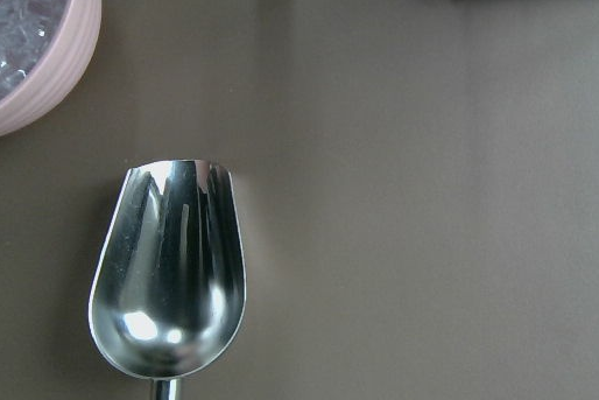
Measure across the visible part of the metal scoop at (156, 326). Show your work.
Actual size ≈ 9.1 cm
Edges: (88, 310), (228, 344)
Apparent size = sqrt((228 - 88)^2 + (344 - 310)^2) = 144 px
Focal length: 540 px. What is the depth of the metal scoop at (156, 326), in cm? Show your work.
Depth = focal length * actual size / apparent size = 540 * 9.1 / 144 = 34.1 cm
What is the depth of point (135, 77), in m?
0.392
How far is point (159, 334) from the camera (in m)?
0.353
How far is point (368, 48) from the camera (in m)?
0.395
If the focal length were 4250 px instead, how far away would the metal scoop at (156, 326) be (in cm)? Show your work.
Depth = focal length * actual size / apparent size = 4250 * 9.1 / 144 = 268.6 cm
